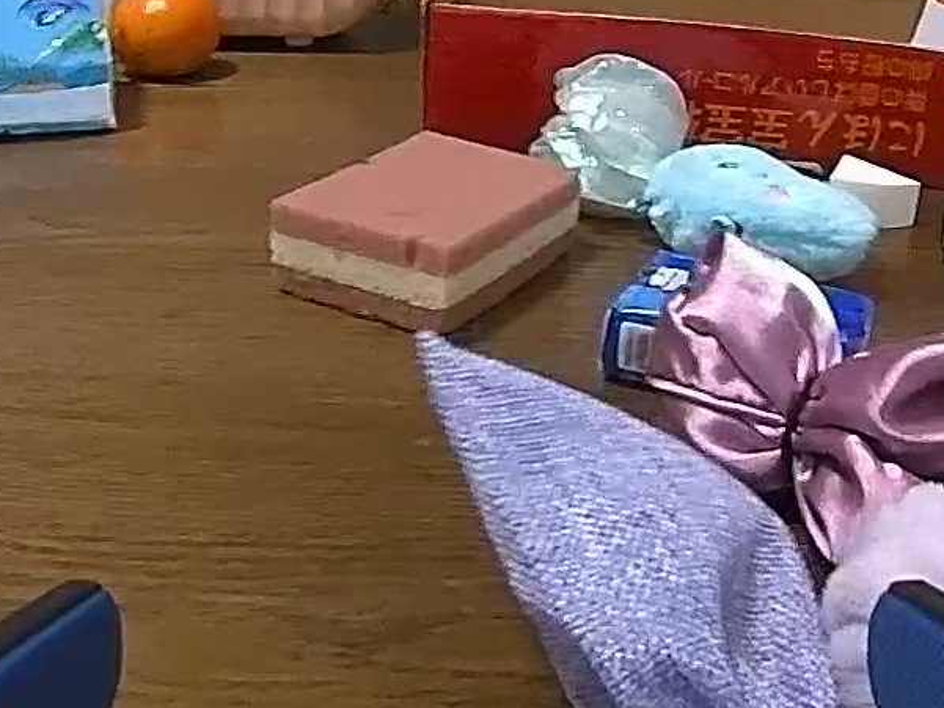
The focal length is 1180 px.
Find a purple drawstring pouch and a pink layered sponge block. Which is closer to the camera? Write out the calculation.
Purple drawstring pouch: at (647, 587), depth: about 18.9 cm
Pink layered sponge block: at (428, 226), depth: about 37.5 cm
Depths: 18.9 < 37.5
Closer: purple drawstring pouch
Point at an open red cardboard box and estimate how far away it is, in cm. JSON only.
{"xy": [742, 54], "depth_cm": 52.5}
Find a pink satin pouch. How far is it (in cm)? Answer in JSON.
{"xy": [820, 383], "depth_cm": 27.4}
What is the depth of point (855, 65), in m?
0.526
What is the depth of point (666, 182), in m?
0.434
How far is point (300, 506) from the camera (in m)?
0.287
